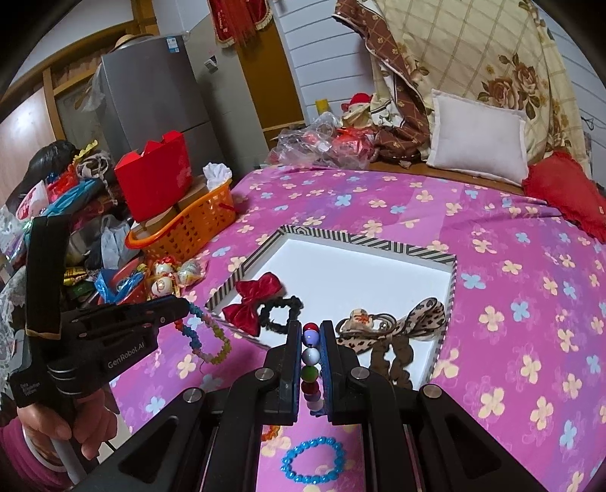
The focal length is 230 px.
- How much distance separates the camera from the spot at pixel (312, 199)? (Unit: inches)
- Around 23.5 inches.
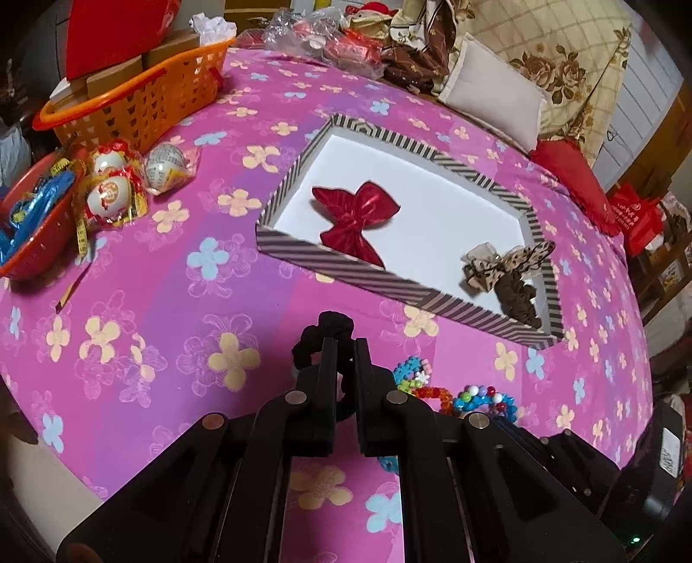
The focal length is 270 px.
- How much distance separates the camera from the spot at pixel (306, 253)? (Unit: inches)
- Around 8.0 inches.
